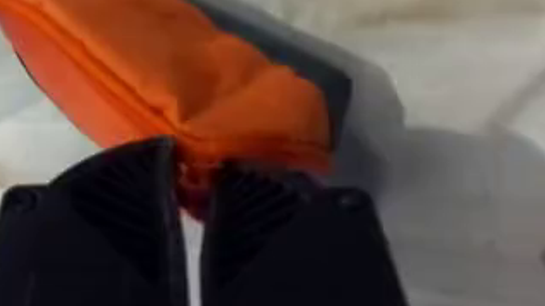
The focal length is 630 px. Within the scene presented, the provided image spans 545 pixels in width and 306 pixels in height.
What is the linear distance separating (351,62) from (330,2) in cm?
3.1

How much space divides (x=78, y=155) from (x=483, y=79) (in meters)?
0.23

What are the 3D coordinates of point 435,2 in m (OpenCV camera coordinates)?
(0.070, -0.066, 0.282)

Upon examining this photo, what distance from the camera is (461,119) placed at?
28.2cm

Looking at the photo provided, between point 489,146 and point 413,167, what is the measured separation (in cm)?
3.2

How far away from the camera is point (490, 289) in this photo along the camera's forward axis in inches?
11.10

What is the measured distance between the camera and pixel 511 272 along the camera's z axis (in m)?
0.28

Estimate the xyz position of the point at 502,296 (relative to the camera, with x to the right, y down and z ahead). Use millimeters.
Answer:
(93, 59, 280)

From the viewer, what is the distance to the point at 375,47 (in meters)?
0.29

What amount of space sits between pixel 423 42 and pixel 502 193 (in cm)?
7.1

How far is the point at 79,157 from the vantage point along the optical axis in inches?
14.75

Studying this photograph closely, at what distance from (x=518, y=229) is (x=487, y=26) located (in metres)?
0.08

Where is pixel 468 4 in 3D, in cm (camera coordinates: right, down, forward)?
(8.2, -6.3, 27.6)

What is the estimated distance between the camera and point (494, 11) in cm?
27.2

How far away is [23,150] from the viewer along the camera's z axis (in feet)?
1.30

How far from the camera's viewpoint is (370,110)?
298mm

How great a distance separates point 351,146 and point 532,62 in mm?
83

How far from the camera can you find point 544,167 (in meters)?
0.27
